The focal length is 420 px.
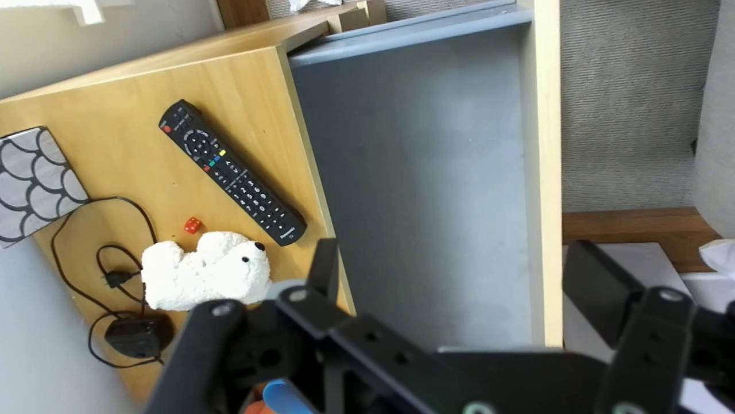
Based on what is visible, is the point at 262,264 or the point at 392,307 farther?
the point at 392,307

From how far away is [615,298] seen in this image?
12.8cm

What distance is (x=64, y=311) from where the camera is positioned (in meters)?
0.69

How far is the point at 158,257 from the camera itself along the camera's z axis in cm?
55.8

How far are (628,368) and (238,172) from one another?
0.48m

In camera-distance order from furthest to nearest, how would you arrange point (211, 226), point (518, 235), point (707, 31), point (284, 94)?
point (707, 31) > point (518, 235) > point (211, 226) > point (284, 94)

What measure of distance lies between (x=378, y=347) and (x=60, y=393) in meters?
0.81

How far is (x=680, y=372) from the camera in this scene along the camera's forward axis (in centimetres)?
8.1

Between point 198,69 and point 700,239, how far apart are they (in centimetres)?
151.7

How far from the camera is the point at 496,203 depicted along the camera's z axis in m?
0.76

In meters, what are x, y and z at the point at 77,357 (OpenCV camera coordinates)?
(-0.487, 0.248, 0.704)

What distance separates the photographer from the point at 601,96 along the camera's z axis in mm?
1157

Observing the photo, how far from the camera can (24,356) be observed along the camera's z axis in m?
0.62

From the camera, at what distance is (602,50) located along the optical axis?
3.621 feet

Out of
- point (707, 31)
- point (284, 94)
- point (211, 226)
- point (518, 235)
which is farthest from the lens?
point (707, 31)

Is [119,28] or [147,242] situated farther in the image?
[119,28]

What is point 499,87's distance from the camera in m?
0.67

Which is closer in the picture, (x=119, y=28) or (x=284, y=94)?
(x=284, y=94)

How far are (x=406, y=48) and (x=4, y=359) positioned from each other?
74.3cm

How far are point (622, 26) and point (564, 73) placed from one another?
0.547 feet

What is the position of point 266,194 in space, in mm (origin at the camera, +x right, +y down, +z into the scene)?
(-126, -17, 513)

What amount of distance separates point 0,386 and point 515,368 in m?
0.77

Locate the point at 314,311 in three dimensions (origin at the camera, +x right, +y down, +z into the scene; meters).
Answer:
(-0.014, 0.026, 0.108)
